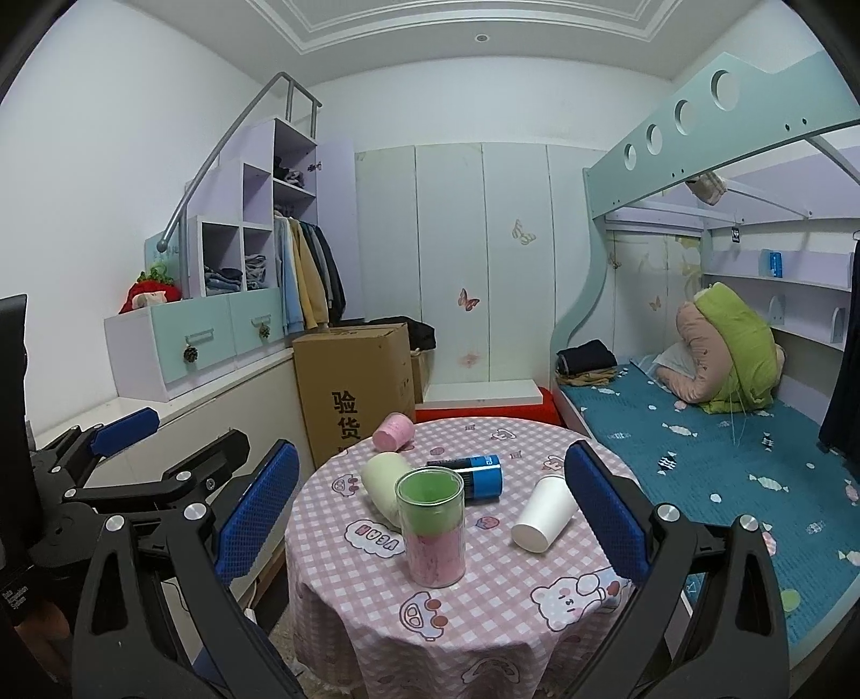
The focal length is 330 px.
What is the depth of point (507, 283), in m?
1.850
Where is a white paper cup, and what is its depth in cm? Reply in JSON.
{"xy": [543, 514], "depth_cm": 34.1}
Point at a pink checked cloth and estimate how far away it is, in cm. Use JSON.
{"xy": [506, 613], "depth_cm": 25.5}
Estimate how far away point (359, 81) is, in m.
1.668
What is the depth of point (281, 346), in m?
1.425
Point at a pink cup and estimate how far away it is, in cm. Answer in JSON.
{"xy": [394, 432], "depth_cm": 62.1}
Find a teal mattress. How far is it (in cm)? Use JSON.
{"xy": [699, 447], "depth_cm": 86.9}
